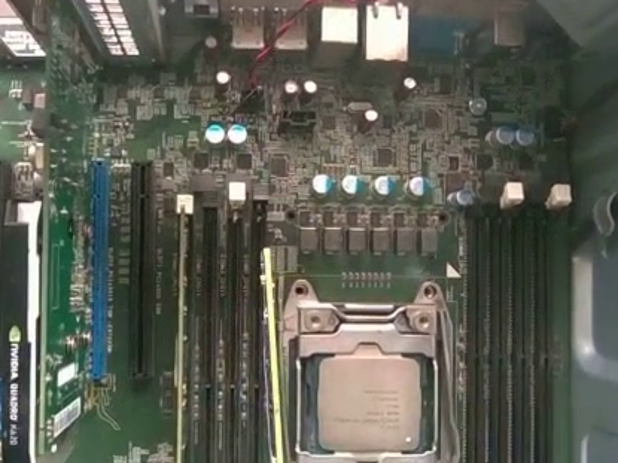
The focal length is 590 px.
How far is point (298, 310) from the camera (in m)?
0.25
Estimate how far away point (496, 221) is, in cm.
25.3
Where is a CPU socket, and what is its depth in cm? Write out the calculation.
Location: (370, 363)
Edges: (295, 403), (454, 396)
Span in the image = sqrt((454 - 295)^2 + (403 - 396)^2) = 159 px
Physical span: about 6.8 cm
Depth = focal length * physical span / span in the image = 590 * 6.8 / 159 = 25.2 cm
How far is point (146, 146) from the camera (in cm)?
25.4
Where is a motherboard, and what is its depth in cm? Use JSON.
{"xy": [58, 393], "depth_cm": 19.5}
